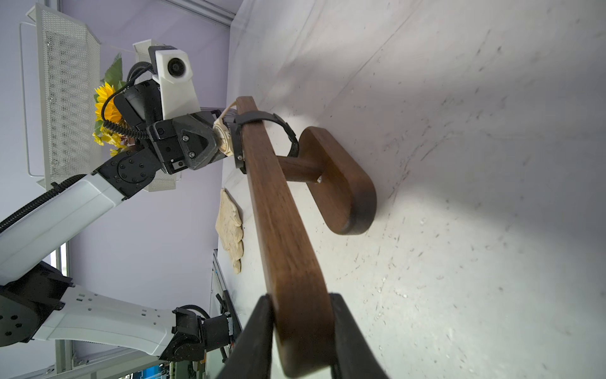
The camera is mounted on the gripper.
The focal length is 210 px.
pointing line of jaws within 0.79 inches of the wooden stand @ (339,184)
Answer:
no
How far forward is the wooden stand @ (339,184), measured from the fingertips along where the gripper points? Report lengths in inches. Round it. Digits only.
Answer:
4
